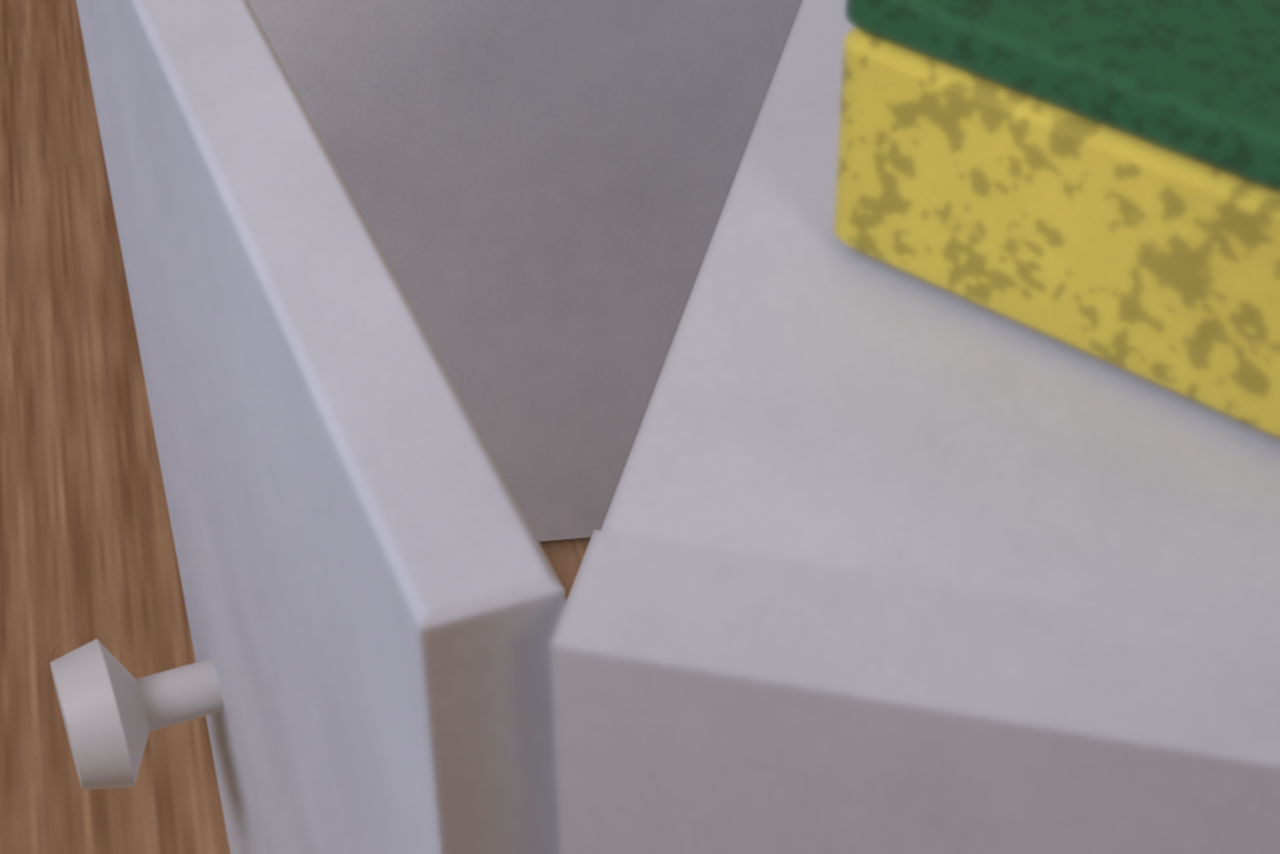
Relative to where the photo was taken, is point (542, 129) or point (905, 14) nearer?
point (905, 14)

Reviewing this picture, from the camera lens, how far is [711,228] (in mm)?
636

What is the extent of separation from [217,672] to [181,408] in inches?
2.86

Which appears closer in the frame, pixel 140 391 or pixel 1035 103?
pixel 1035 103

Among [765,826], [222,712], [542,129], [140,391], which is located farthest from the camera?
[140,391]

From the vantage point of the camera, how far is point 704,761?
21.4cm

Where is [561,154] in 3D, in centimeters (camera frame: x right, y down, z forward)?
(-2.1, -7.2, 61.5)

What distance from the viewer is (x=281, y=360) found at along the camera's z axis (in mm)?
254

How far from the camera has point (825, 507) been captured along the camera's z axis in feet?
0.73

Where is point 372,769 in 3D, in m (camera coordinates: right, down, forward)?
(-0.030, 0.039, 0.264)

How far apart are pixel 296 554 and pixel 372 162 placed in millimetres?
340

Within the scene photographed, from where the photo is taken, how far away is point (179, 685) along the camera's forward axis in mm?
426

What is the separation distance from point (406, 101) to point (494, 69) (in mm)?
24

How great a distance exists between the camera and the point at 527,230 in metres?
0.63

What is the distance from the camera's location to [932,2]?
0.23 m

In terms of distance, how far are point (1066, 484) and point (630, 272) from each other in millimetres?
421

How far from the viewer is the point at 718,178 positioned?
24.63 inches

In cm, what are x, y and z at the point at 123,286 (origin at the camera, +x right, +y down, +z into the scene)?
(-17.9, -4.9, 80.8)

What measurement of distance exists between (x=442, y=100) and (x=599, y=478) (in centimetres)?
13.8

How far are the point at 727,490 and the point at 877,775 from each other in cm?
3.3

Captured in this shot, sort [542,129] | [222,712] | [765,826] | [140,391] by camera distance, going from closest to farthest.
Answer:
[765,826], [222,712], [542,129], [140,391]

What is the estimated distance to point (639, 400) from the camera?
0.67m
